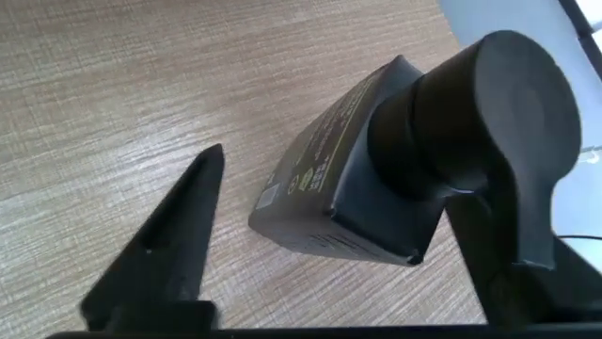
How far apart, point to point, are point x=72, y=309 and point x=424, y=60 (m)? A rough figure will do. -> I'd say 0.30 m.
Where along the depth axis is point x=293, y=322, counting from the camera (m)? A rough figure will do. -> 0.18 m from the camera.
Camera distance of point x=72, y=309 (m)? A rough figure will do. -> Close to 0.15 m.
